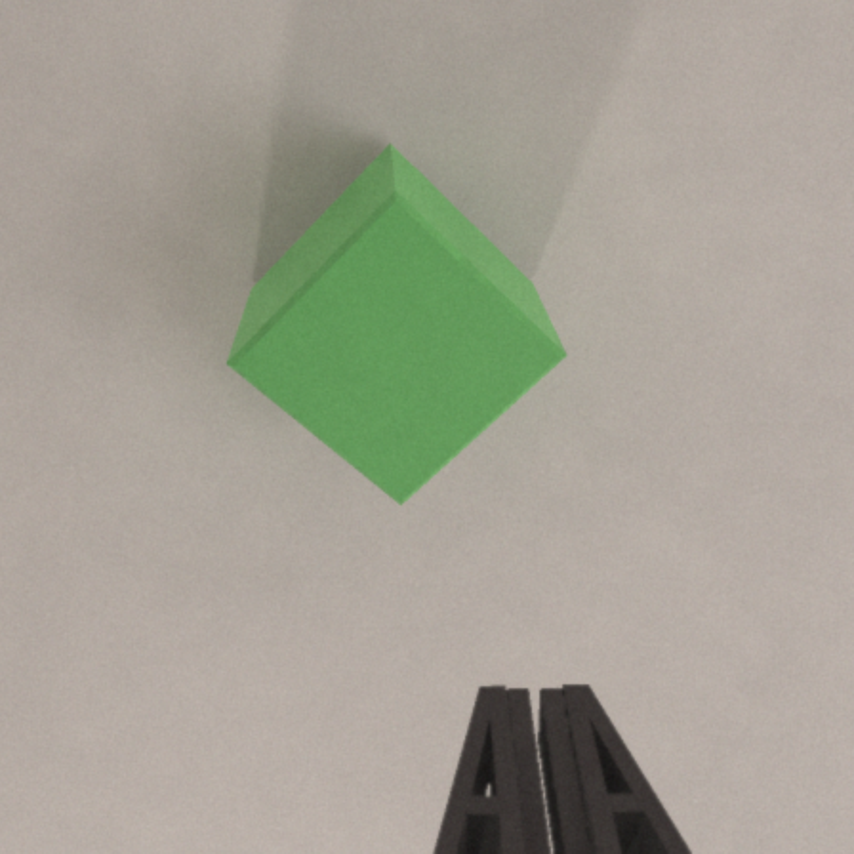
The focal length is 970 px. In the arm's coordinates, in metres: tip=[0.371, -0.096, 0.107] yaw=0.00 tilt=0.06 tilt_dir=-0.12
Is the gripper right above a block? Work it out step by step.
Block: at (395, 328)
Going straight down, the gripper lands at: (456, 354)
Offset right in the picture ≈ -0.012 m
Offset up in the picture ≈ 0.006 m
Picture right, in the arm's axes = (cos(yaw), sin(yaw)) = (cos(0.00), sin(0.00)) = (1.000, 0.000)
Picture up, in the arm's axes = (-sin(yaw), cos(yaw)) = (0.000, 1.000)
Move = offset right · picture right + offset up · picture up = -0.012 · (1.000, 0.000) + 0.006 · (0.000, 1.000) = (-0.012, 0.006) m
Goal = tip + move = (0.371, -0.096) + (-0.012, 0.006) = (0.359, -0.090) m
Length of the move = √((-0.012)² + 0.006²) = 0.013 m
Lined up (within 0.02 m)? 0.013 < 0.02, so yes
